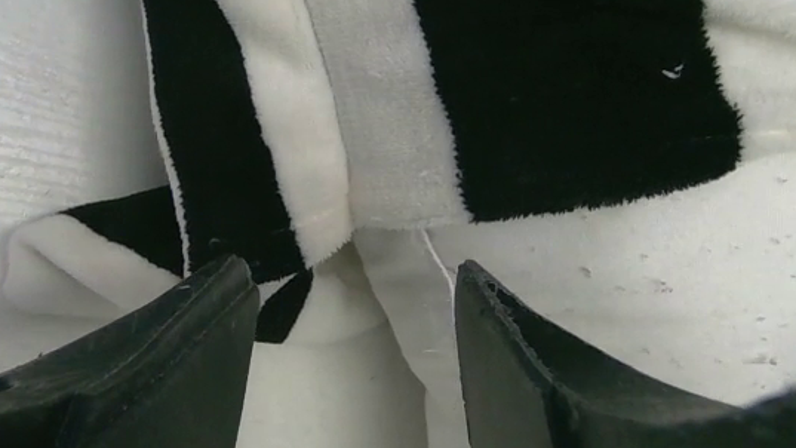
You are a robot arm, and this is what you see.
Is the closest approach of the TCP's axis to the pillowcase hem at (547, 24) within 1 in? no
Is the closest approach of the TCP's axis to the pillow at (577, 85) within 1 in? no
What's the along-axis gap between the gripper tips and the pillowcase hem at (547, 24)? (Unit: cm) 6.1 cm
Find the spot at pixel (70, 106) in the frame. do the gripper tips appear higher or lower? lower
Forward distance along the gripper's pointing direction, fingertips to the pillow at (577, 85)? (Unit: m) 0.050 m
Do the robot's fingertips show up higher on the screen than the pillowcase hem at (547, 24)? no
